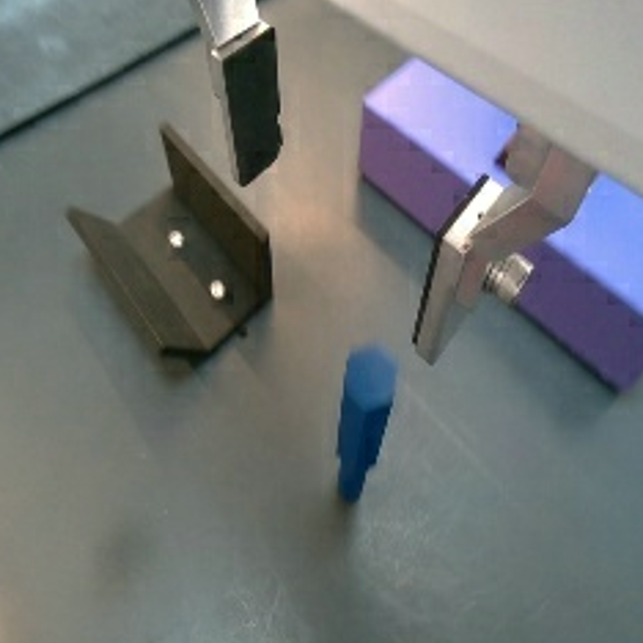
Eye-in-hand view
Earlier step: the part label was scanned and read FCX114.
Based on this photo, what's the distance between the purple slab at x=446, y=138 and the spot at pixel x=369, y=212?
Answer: From the purple slab at x=446, y=138 to the spot at pixel x=369, y=212 it is 7.3 cm.
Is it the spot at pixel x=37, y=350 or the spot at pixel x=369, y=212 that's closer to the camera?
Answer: Between the spot at pixel x=37, y=350 and the spot at pixel x=369, y=212, the lens is nearest to the spot at pixel x=37, y=350.
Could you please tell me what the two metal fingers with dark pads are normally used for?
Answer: Gripping and holding objects
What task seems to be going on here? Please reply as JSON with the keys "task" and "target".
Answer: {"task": "positioning a gripper, probably to pick up an object", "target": "blue peg"}
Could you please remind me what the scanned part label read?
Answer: FCX114
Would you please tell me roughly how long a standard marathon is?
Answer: A standard marathon is about 42.2 kilometres long.
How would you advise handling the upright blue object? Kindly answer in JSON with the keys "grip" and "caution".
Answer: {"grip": "close the fingers gently on opposite sides of it", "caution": "avoid bumping it, as it could tip over"}
